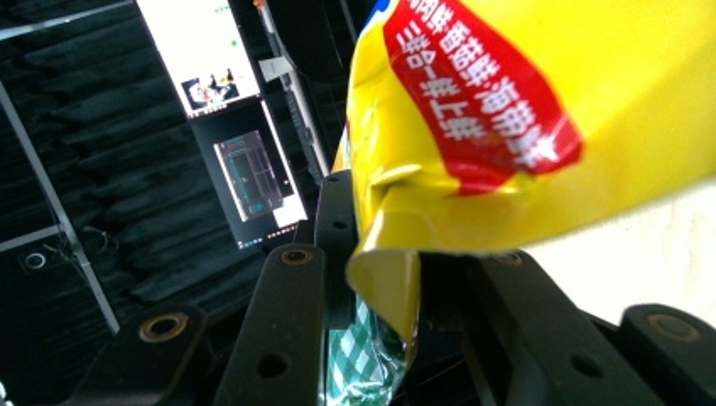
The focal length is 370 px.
Please compare the surface at <272, 308> and the surface at <39, 198> and say which is nearer to the camera.
A) the surface at <272, 308> B) the surface at <39, 198>
A)
Could you estimate how far the surface at <240, 68> is from the camera?
A) 0.83 m B) 1.65 m C) 0.42 m D) 3.29 m
B)
Find the depth of the surface at <115, 269>.
A) 3.30 m B) 2.18 m C) 7.59 m D) 5.00 m
B)
Check whether the distance from the camera to the surface at <112, 256> is below 5 m.
A) No B) Yes
B)
